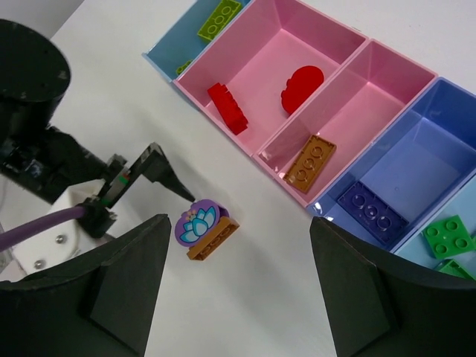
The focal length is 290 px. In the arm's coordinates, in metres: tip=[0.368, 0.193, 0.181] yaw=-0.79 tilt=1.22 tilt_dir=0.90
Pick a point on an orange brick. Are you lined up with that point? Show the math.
Orange brick: pixel (227, 226)
Where the gripper would land if it went straight down: (296, 257)
Offset right in the image ~ -0.075 m
Offset up in the image ~ 0.036 m
Image right, in the arm's axes = (cos(yaw), sin(yaw)) = (cos(-0.79), sin(-0.79)) = (0.704, -0.710)
Image up, in the arm's axes = (-sin(yaw), cos(yaw)) = (0.710, 0.704)
Move = offset right * image right + offset up * image up = -0.075 * (0.704, -0.710) + 0.036 * (0.710, 0.704) = (-0.027, 0.079) m
New position = tip + move = (0.368, 0.193) + (-0.027, 0.079) = (0.341, 0.272) m
Length of the move = sqrt((-0.027)**2 + 0.079**2) = 0.083 m
Lined up (within 0.02 m)? 0.083 >= 0.02, so no
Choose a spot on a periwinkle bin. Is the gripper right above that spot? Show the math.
Periwinkle bin: pixel (422, 160)
Where the gripper would land if it went straight down: (296, 257)
Offset right in the image ~ 0.138 m
Offset up in the image ~ 0.091 m
Image right, in the arm's axes = (cos(yaw), sin(yaw)) = (cos(-0.79), sin(-0.79)) = (0.704, -0.710)
Image up, in the arm's axes = (-sin(yaw), cos(yaw)) = (0.710, 0.704)
Move = offset right * image right + offset up * image up = 0.138 * (0.704, -0.710) + 0.091 * (0.710, 0.704) = (0.162, -0.034) m
New position = tip + move = (0.368, 0.193) + (0.162, -0.034) = (0.530, 0.159) m
Length of the move = sqrt(0.162**2 + (-0.034)**2) = 0.166 m
Lined up (within 0.02 m)? 0.166 >= 0.02, so no
